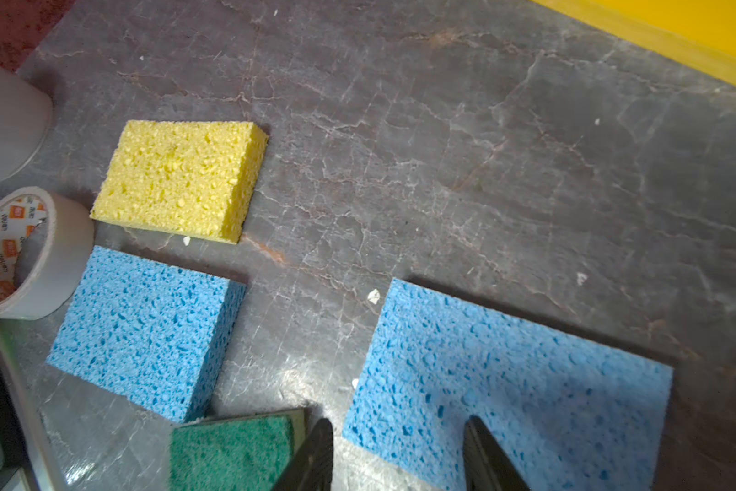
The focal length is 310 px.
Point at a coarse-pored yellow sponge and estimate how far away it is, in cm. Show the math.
Pixel: (184, 169)
Edges: (170, 232), (187, 122)
Size in pixels = √((187 − 170)² + (232 − 122)²) = 111 px
True size ≈ 7.7 cm
Distance from the camera = focal length × true size / size in pixels = 310 × 7.7 / 111 = 21.5 cm
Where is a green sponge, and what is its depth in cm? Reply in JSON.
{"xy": [230, 456], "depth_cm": 15.3}
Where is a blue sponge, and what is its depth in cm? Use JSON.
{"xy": [141, 340], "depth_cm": 18.8}
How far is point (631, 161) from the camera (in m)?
0.154
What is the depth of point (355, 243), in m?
0.182
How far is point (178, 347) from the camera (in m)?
0.180
